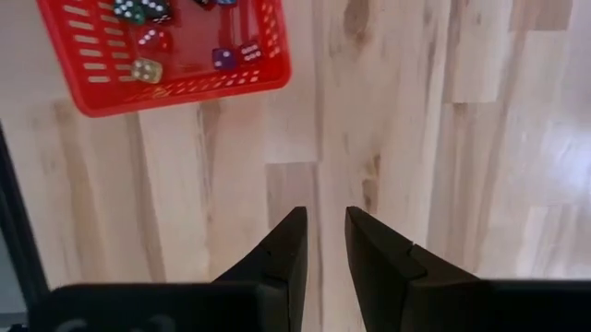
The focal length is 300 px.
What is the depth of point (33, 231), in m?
0.232
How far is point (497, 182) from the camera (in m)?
0.245
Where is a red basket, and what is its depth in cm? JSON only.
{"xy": [93, 38], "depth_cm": 16.6}
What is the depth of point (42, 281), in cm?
24.4
